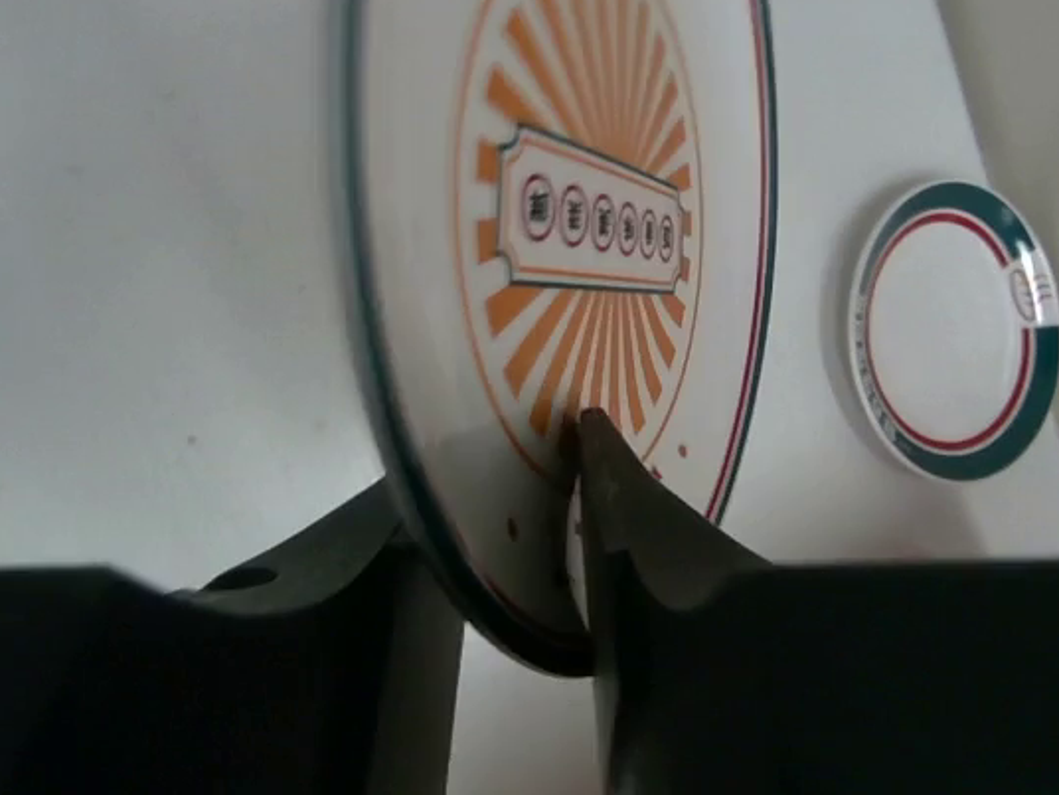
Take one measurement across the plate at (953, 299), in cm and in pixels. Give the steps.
Actual span ≈ 17.5 cm
Edge pixels: (954, 182), (954, 479)
Span in pixels = 479 − 182 = 297 px
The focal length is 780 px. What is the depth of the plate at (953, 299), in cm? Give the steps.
Depth = focal length × actual span ÷ span in pixels = 780 × 17.5 ÷ 297 = 46.0 cm
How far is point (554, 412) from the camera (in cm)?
12.8
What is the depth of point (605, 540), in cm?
8.6
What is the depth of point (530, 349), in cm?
12.3
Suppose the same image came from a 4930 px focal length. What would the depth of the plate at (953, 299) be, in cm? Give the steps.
Depth = focal length × actual span ÷ span in pixels = 4930 × 17.5 ÷ 297 = 290.5 cm
